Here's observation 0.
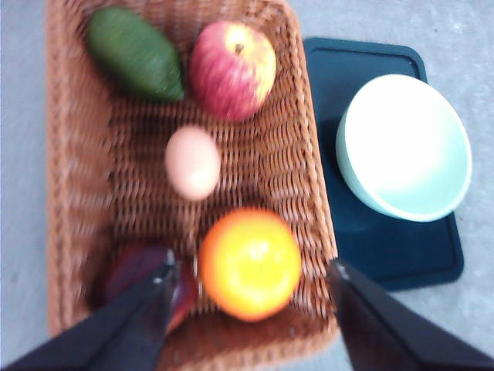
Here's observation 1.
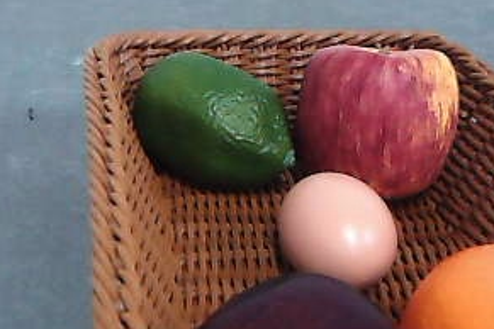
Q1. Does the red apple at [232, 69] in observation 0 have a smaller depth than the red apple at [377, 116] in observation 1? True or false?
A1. true

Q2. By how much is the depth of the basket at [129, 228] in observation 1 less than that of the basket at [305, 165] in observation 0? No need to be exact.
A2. 38 millimeters

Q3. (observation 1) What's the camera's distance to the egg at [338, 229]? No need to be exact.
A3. about 287 millimeters

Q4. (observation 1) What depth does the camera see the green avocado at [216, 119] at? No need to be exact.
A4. about 345 millimeters

